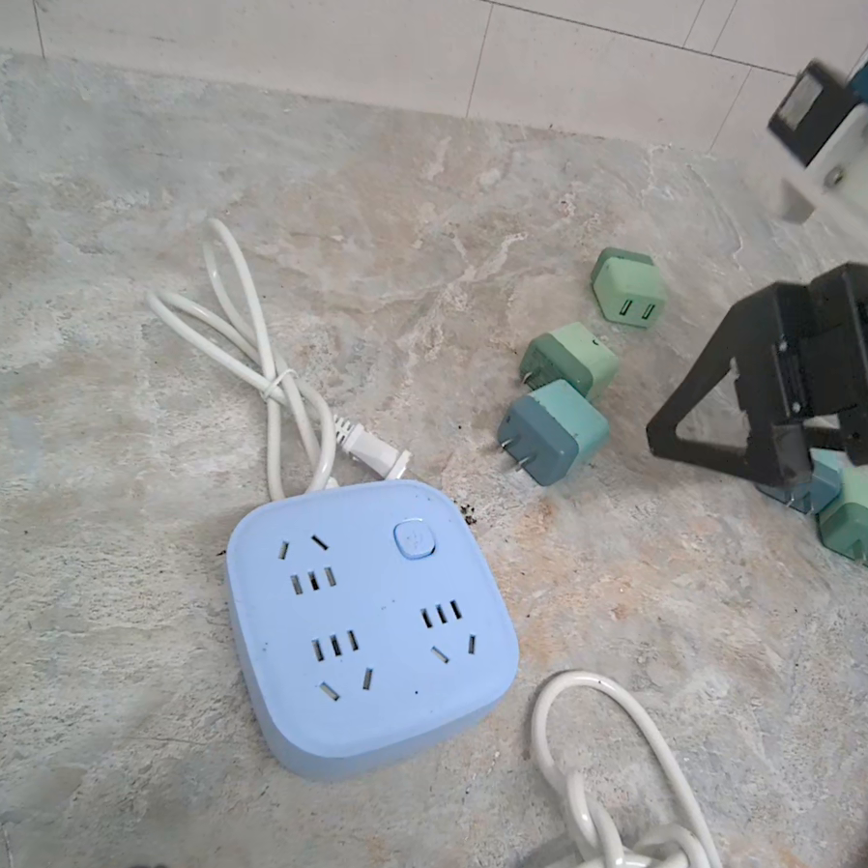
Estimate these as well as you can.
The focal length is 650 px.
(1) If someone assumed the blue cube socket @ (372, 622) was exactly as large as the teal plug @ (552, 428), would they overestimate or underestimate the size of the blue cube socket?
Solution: underestimate
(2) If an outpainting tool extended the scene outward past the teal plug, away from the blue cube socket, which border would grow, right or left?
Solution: right
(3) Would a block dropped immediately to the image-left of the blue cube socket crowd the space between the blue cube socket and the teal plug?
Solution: no
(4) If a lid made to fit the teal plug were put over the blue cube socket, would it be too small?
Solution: yes
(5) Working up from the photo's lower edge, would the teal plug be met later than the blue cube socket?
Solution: yes
